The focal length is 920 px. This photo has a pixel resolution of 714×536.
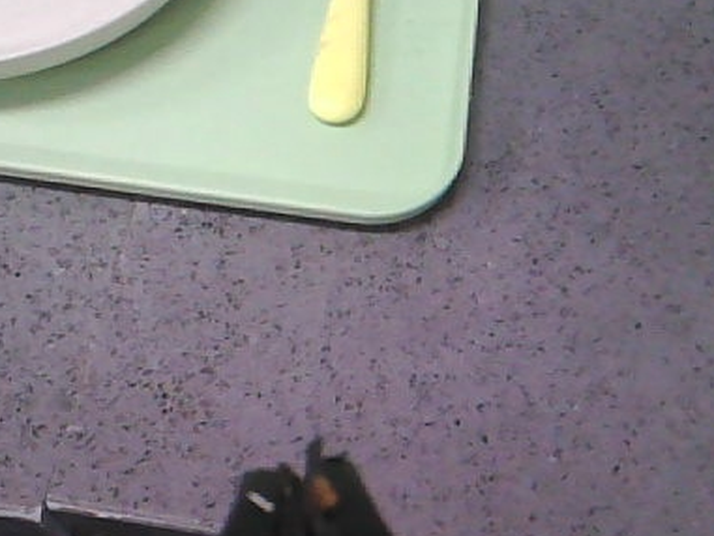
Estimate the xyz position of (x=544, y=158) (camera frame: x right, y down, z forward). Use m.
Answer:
(0.072, -0.042, 0.365)

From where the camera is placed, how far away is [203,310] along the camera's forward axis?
32.4cm

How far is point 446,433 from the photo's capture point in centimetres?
30.6

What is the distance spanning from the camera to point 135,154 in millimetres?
354

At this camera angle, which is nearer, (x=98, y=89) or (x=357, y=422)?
(x=357, y=422)

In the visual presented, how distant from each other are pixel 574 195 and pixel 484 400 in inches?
3.63

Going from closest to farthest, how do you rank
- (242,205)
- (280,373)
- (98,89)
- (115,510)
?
1. (115,510)
2. (280,373)
3. (242,205)
4. (98,89)

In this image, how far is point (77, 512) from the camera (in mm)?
287

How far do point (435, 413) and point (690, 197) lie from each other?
132mm

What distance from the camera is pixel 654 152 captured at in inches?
14.50

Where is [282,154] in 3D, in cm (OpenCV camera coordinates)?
(-2.9, -4.4, 35.7)

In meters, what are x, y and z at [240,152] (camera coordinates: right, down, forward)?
(-0.045, -0.045, 0.357)

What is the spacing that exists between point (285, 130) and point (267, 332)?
8.8 cm

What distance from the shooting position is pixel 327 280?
0.333m

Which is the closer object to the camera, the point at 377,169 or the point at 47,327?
the point at 47,327

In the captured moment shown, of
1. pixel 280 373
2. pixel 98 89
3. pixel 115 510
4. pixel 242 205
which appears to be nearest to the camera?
pixel 115 510

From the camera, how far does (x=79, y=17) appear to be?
38.6 centimetres

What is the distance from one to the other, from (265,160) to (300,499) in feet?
0.867

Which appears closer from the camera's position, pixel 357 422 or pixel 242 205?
pixel 357 422

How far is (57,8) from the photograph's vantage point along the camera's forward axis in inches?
15.27

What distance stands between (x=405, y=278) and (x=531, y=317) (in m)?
0.046

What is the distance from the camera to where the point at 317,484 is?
0.349 feet

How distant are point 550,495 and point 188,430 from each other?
118mm
